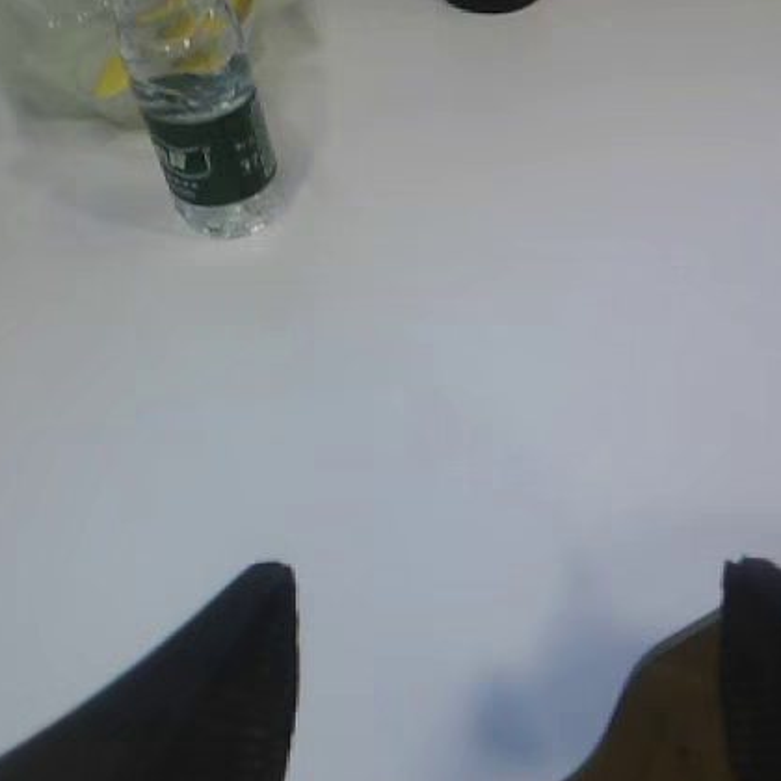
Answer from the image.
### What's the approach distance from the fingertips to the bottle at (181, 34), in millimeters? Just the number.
353

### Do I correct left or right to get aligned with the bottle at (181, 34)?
left

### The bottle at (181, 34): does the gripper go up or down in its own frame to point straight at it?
up

